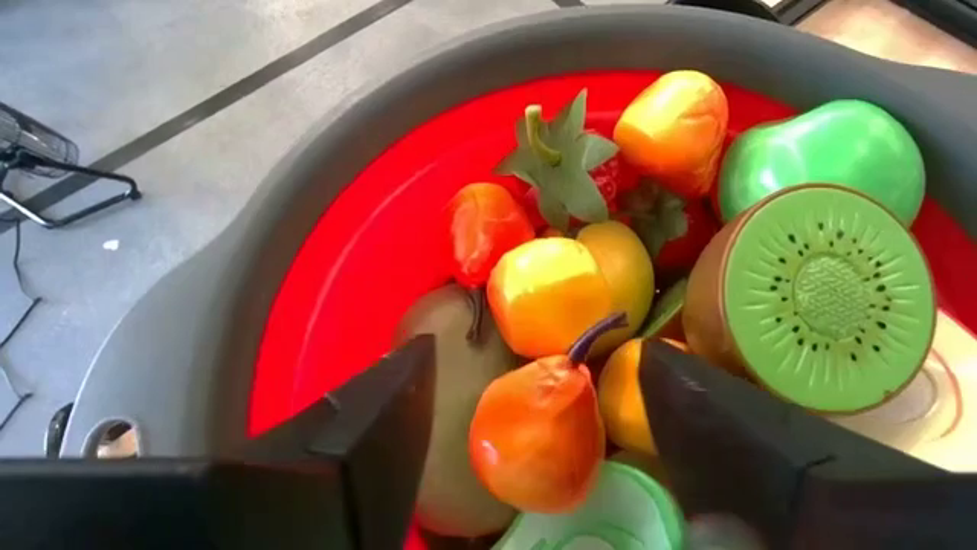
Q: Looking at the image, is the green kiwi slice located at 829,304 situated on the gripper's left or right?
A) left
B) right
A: B) right
